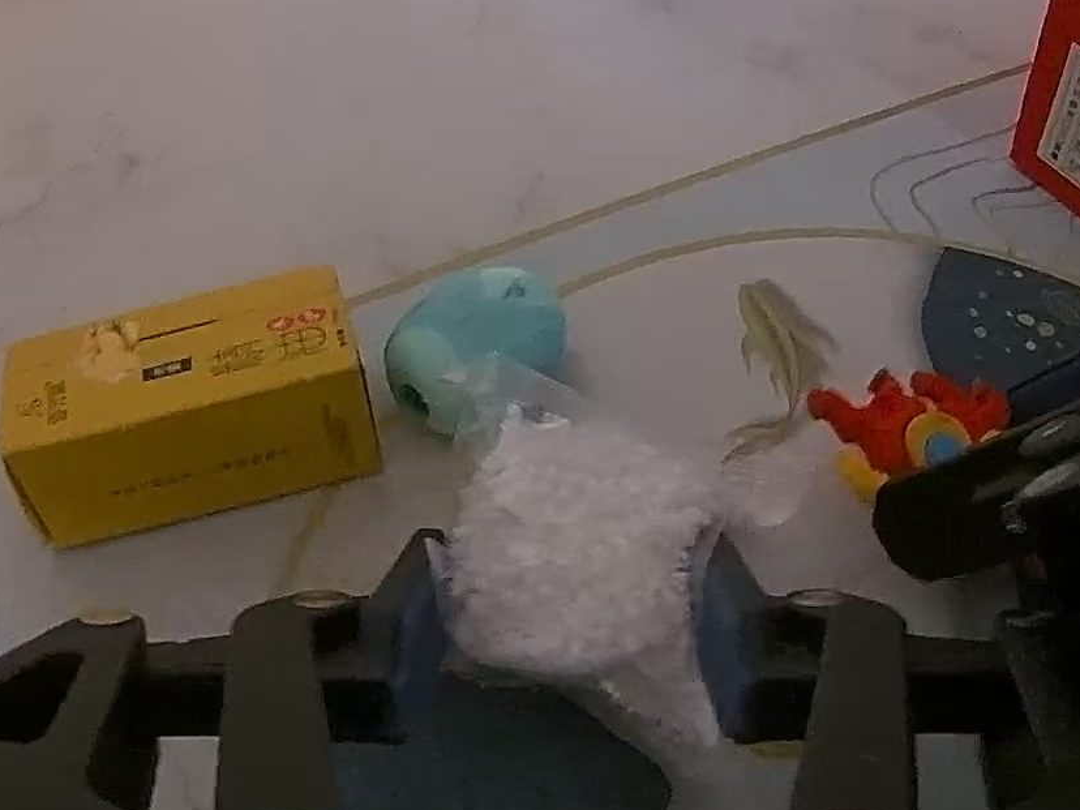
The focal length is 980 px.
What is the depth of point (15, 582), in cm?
16.8
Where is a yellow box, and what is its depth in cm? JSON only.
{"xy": [185, 402], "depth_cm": 16.2}
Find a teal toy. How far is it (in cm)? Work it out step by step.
Position in the image: (479, 346)
Edges: (392, 394), (559, 299)
Size in pixels = sqrt((559 - 392)^2 + (394 - 299)^2) = 192 px
Physical size ≈ 3.8 cm
Depth = focal length * physical size / size in pixels = 980 * 3.8 / 192 = 19.4 cm
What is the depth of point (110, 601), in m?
0.167
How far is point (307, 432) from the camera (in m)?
0.175
